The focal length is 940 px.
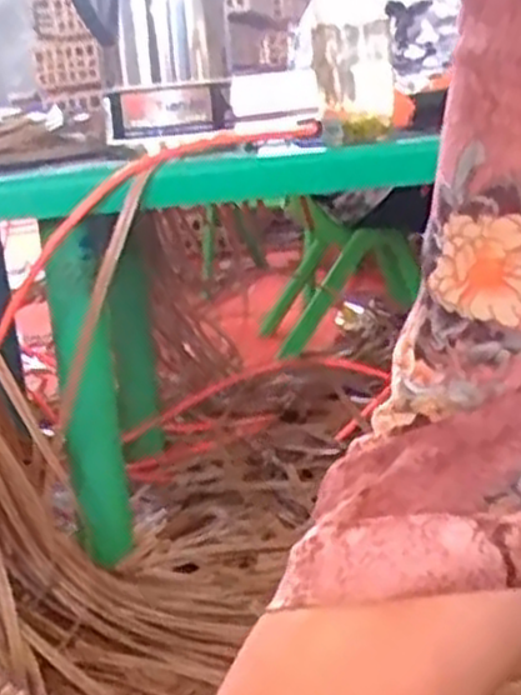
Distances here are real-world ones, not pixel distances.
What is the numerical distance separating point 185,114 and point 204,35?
107 millimetres

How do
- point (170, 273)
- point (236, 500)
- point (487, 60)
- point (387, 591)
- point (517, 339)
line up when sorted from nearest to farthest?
point (487, 60), point (517, 339), point (387, 591), point (236, 500), point (170, 273)

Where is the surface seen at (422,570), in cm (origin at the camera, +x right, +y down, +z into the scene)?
(5.2, 7.1, 30.6)

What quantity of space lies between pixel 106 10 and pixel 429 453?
2.940ft

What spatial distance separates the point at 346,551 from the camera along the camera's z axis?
1.025 ft

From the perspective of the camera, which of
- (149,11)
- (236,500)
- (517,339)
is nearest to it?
(517,339)

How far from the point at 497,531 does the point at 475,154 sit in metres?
0.122

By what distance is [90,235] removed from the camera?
971mm

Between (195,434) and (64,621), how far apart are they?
0.565 m

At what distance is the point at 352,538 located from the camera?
314mm

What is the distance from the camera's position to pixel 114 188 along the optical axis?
0.909 m

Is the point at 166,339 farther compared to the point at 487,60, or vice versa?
the point at 166,339

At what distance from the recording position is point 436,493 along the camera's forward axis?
30.9cm

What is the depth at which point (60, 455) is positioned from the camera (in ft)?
3.468

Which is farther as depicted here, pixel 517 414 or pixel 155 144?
pixel 155 144

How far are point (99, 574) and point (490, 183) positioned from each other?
815 mm

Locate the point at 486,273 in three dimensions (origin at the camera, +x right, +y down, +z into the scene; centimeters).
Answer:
(6.6, -2.2, 27.3)

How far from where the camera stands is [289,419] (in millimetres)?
1544

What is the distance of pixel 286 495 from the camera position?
1235mm

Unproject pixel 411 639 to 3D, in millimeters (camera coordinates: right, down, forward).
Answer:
(49, 93, 307)

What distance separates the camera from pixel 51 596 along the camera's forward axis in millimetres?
952

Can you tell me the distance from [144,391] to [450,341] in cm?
138.6

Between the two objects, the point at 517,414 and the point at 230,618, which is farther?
the point at 230,618
